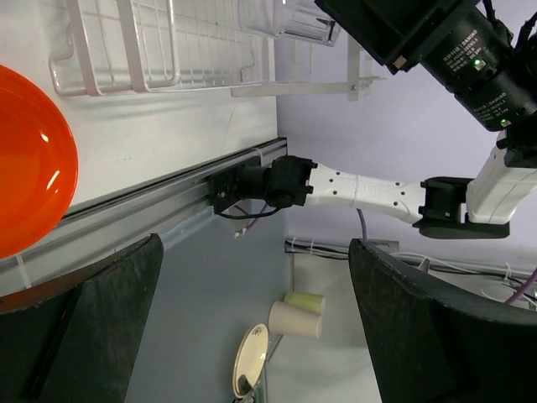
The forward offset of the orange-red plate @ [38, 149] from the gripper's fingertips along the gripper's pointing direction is 0.14 metres.
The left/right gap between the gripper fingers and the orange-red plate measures 0.20 metres to the left.
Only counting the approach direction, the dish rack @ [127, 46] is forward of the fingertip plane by 0.18 metres.
